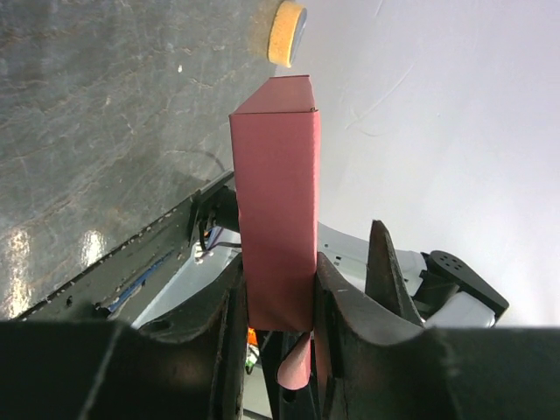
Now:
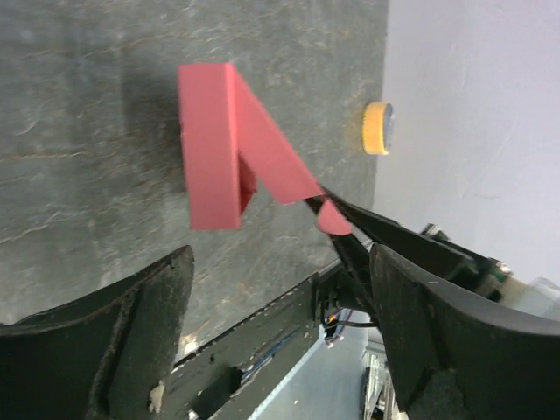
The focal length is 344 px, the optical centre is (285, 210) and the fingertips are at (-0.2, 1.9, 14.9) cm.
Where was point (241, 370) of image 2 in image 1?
[106, 306]
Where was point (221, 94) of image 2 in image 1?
out of view
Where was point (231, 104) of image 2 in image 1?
out of view
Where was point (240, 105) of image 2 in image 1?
out of view
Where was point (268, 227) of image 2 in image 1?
[155, 139]
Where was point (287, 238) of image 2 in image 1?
[175, 152]
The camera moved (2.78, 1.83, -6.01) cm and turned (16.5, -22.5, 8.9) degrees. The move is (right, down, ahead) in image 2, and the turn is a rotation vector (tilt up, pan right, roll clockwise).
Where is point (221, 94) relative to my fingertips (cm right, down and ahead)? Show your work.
In image 1: out of view, so can't triangulate
Depth by eye: about 16.1 cm
Right of the camera = (x - centre x) * depth / focal length = (221 - 285) * 16.1 / 344 = -3.0 cm
Down from the camera = (y - centre y) * depth / focal length = (94 - 210) * 16.1 / 344 = -5.4 cm
From the fingertips = (right, down, depth) - fingertips = (-3.0, -5.4, 16.1) - (-0.2, 1.9, 14.9) = (-2.8, -7.3, 1.2) cm
Would closing now pinch that exact spot? no
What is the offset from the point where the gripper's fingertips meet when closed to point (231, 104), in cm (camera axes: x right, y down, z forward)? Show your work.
In image 1: out of view, so can't triangulate
Depth by eye: about 16.4 cm
Right of the camera = (x - centre x) * depth / focal length = (231 - 285) * 16.4 / 344 = -2.6 cm
Down from the camera = (y - centre y) * depth / focal length = (104 - 210) * 16.4 / 344 = -5.1 cm
From the fingertips = (right, down, depth) - fingertips = (-2.6, -5.1, 16.4) - (-0.2, 1.9, 14.9) = (-2.4, -7.0, 1.5) cm
Would closing now pinch that exact spot? no
